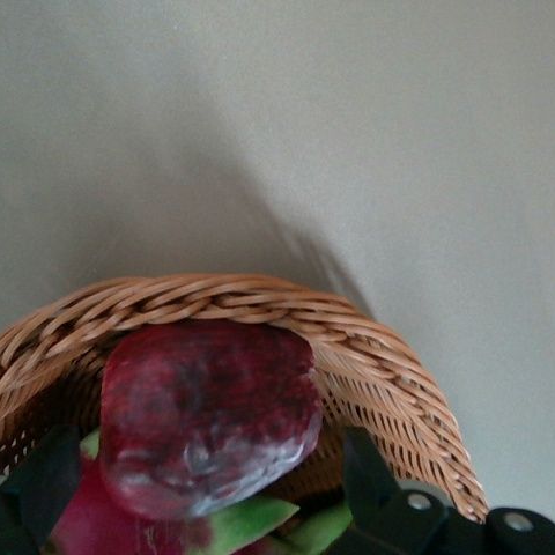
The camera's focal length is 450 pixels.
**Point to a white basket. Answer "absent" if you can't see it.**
absent

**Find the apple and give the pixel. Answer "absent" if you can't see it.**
(208,413)

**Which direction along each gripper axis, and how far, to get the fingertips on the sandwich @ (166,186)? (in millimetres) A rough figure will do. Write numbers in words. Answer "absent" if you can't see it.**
absent

